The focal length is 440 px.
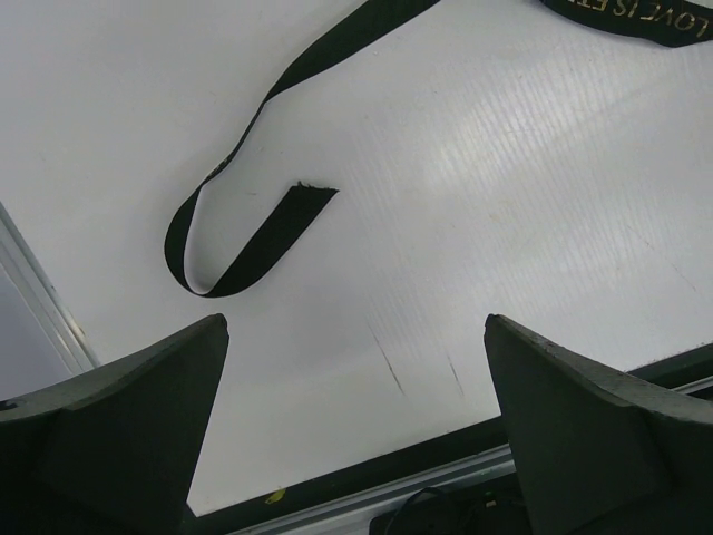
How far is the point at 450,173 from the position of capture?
0.278 m

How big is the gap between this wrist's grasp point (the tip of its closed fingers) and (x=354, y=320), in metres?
0.160

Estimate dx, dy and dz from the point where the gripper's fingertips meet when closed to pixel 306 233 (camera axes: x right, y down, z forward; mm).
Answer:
(-34, -45, 147)

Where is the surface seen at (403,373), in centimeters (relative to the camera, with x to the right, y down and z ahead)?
(3.2, 7.2, 31.6)

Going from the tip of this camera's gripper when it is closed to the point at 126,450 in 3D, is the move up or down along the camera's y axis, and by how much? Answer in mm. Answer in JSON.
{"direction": "down", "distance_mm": 18}

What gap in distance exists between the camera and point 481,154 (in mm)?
274

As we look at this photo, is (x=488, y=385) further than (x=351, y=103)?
Yes

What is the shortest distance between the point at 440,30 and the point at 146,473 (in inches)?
10.51

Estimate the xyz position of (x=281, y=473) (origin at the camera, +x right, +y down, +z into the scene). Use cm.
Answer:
(-6.2, 15.9, 34.7)

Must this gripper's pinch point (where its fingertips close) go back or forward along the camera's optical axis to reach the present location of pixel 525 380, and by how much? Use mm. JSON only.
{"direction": "back", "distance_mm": 36}

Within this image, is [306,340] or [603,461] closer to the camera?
[603,461]

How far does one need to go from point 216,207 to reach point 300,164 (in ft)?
0.215

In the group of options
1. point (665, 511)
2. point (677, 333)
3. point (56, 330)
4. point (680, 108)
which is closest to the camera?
point (665, 511)

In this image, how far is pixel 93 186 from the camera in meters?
0.302

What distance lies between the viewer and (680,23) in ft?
0.798

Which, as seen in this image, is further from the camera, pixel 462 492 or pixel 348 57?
pixel 462 492

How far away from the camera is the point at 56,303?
32.8 centimetres

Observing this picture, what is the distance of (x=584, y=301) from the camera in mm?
291

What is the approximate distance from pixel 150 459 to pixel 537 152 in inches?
10.33

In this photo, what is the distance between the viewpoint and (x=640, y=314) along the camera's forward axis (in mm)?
290

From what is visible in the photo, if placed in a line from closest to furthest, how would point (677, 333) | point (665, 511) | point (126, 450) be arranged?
1. point (665, 511)
2. point (126, 450)
3. point (677, 333)

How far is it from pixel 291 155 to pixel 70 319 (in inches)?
8.41

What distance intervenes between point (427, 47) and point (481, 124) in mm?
56

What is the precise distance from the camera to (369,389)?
1.056 feet

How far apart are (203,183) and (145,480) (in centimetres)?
22.5

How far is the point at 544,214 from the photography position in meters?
0.279

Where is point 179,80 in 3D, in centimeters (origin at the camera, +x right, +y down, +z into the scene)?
(-11.5, -12.4, 27.9)
